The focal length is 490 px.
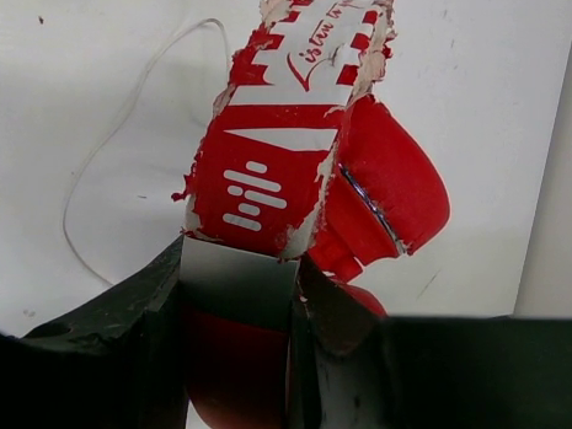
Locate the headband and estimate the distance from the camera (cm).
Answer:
(278, 138), 9.6 cm

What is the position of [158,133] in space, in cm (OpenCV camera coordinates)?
(-10.5, -6.7, 38.9)

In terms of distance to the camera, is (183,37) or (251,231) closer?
(251,231)

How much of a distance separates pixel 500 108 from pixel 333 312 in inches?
25.46

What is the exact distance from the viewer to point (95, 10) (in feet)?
1.11

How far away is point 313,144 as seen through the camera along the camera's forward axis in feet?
0.31

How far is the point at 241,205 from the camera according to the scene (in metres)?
0.10

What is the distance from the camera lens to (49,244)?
14.20 inches

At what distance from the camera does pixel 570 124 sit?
73.5 centimetres

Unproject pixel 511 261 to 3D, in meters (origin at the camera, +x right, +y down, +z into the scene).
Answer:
(0.341, 0.070, 0.754)

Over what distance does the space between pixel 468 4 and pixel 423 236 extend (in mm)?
520

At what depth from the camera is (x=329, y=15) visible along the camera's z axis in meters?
0.11

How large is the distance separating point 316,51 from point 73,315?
0.07 m

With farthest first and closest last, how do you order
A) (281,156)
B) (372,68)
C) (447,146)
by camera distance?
(447,146), (372,68), (281,156)

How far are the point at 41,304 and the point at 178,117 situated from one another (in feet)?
0.60

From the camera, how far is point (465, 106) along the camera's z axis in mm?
607

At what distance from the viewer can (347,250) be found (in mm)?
153
